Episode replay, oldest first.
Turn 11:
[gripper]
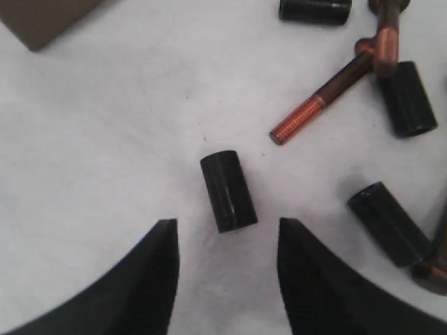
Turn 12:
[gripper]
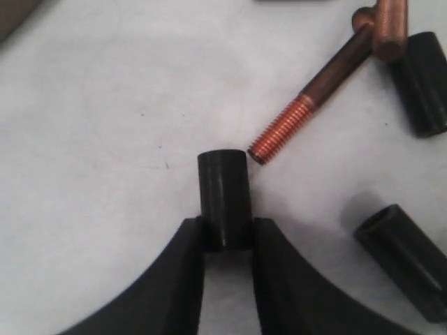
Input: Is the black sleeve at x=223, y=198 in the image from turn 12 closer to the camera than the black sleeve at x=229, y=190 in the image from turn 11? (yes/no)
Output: yes
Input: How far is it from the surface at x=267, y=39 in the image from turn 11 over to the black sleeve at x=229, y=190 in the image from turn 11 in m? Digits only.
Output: 0.09
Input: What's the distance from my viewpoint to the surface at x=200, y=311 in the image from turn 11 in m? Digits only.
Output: 0.16
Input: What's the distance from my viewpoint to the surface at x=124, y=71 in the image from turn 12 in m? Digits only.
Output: 0.14
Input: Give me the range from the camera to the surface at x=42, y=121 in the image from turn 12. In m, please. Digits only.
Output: 0.14
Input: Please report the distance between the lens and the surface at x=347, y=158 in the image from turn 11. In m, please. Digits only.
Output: 0.18
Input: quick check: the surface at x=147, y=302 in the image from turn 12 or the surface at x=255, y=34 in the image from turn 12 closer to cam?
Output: surface at x=147, y=302 in the image from turn 12
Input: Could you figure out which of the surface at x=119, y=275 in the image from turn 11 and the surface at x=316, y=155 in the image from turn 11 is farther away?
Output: surface at x=316, y=155 in the image from turn 11
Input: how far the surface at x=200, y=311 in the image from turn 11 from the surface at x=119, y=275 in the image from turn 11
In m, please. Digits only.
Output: 0.09
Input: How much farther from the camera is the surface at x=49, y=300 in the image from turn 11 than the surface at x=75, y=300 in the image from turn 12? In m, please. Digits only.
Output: 0.03
